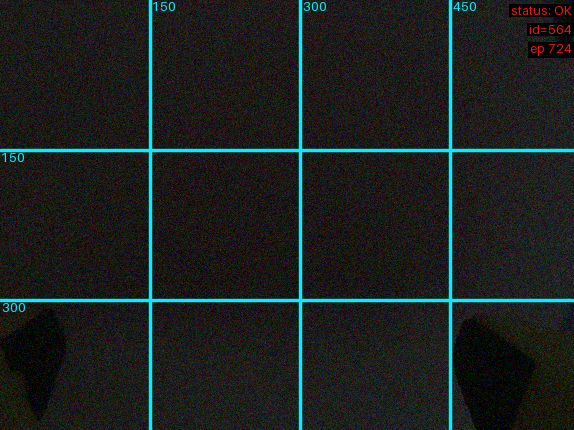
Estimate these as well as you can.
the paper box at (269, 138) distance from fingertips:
4.6 centimeters
